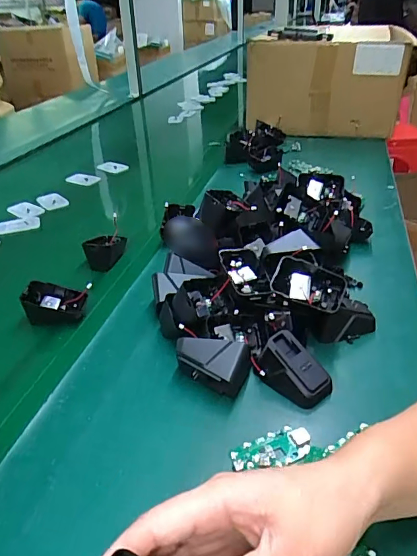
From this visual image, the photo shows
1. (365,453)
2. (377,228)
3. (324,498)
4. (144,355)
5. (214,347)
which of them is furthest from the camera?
(377,228)

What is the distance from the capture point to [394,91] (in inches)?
44.01

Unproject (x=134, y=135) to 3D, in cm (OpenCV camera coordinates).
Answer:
(-30.7, -59.4, 181.0)

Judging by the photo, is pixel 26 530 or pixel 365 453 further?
pixel 26 530

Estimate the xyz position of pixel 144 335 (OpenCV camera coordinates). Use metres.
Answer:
(-0.070, 0.062, 0.471)

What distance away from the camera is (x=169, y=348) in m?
0.450

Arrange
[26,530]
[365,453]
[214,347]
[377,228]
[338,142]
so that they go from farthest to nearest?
1. [338,142]
2. [377,228]
3. [214,347]
4. [26,530]
5. [365,453]

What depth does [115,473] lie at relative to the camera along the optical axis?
333mm

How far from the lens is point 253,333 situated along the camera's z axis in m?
0.451

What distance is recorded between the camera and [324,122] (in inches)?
47.76

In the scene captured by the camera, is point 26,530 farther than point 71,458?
No

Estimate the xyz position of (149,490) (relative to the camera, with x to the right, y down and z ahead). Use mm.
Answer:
(-44, 158, 322)

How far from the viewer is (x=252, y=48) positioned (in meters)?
0.999

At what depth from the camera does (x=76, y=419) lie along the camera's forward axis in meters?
0.377

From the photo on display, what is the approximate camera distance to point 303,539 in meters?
0.193

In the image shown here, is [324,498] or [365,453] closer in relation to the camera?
[324,498]

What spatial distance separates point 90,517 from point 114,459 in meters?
0.047

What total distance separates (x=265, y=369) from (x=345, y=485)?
189 millimetres

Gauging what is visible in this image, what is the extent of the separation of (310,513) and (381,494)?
0.047 m

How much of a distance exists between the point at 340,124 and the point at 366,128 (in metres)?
0.087

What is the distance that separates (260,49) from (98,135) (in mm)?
850

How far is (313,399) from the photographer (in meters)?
0.382

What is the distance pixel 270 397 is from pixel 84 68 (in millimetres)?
1536
